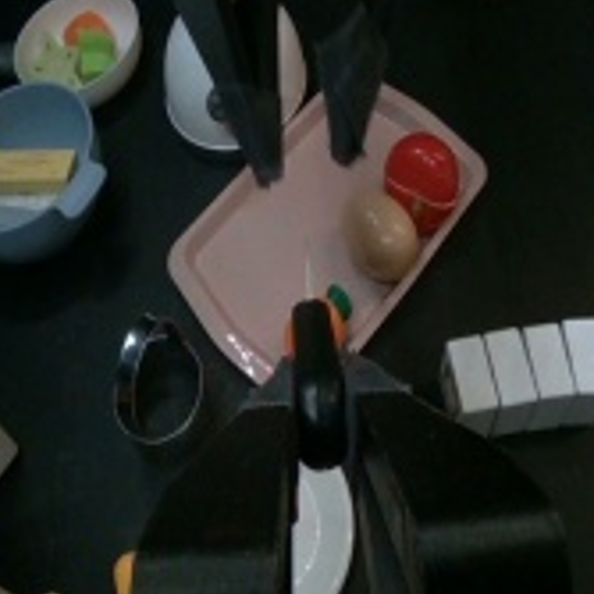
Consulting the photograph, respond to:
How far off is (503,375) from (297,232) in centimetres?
17.4

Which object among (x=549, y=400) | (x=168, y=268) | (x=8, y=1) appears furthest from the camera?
(x=8, y=1)

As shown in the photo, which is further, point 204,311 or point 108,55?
point 108,55

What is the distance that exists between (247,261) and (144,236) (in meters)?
0.089

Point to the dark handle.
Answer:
(321, 378)

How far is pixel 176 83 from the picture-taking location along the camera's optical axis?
0.456m

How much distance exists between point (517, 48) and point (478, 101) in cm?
6.7

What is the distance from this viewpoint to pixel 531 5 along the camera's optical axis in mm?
531

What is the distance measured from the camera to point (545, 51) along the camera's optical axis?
503 mm

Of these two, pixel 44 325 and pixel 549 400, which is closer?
pixel 549 400

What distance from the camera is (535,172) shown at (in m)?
0.444

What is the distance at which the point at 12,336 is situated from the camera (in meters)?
0.415

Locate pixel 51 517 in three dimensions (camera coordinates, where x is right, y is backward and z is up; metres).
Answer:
(-0.156, -0.353, -0.105)

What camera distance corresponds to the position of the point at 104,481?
36.0 cm

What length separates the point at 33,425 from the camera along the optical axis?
0.382m

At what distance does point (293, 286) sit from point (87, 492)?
17.3cm

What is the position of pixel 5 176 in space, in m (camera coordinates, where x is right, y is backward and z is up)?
(-0.221, -0.423, 0.069)

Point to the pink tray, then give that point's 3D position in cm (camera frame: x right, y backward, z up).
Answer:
[247, 282], at (-3.7, -41.3, 0.8)

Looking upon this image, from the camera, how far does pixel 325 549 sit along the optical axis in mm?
324
